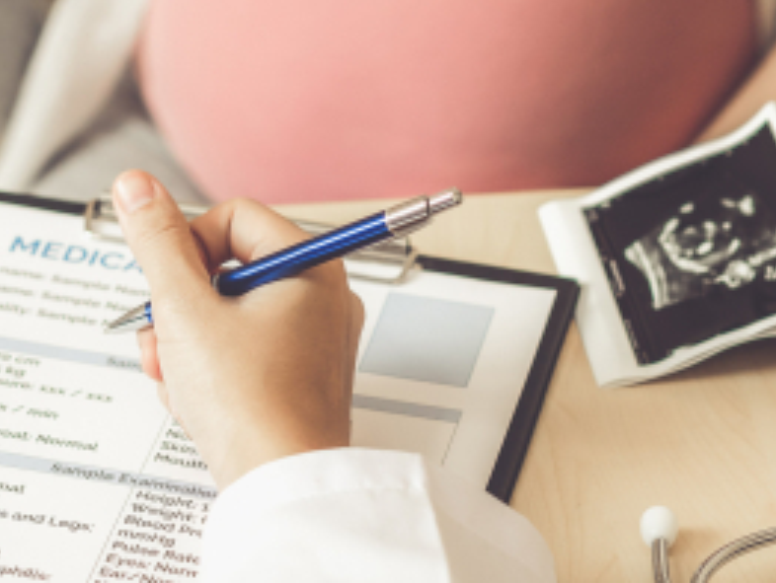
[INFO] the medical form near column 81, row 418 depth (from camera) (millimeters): 394
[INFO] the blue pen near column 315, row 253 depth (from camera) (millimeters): 374
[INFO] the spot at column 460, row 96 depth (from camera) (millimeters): 550
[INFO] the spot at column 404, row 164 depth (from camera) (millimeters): 569
